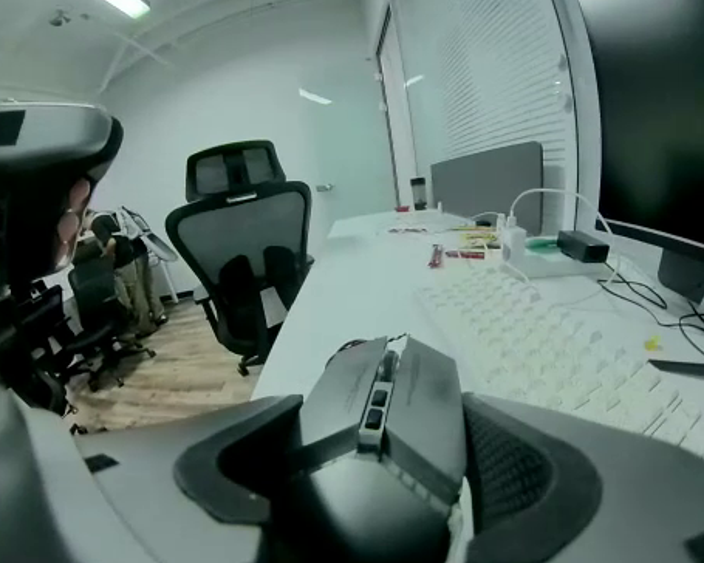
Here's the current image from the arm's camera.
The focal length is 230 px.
- The dark grey computer mouse at (381, 423) and the surface at (387, 160): distance in cm? Roughly is fine. Digits only.
= 263
- How far off is the surface at (415, 331) from whoever took this picture in cm? Roughly is fine. Digits only.
= 27
- Which is nearer to the camera, would you say: the dark grey computer mouse at (381, 423) or the surface at (423, 98)?
= dark grey computer mouse at (381, 423)
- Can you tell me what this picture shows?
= It shows a wide-angle view of an office with a white desk, a keyboard, a monitor, black mesh chairs on a wood-look floor, and a grey computer mouse close to the camera.
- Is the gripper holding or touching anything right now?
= Yes, it appears to be holding a grey and black computer mouse between its fingers.
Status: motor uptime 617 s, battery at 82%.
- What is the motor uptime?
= The motor uptime is 617 s.
- i need the depth for the surface at (387, 160)
Measure in cm. Roughly is fine. Digits only.
= 231
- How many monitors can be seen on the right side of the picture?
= There is one monitor there.
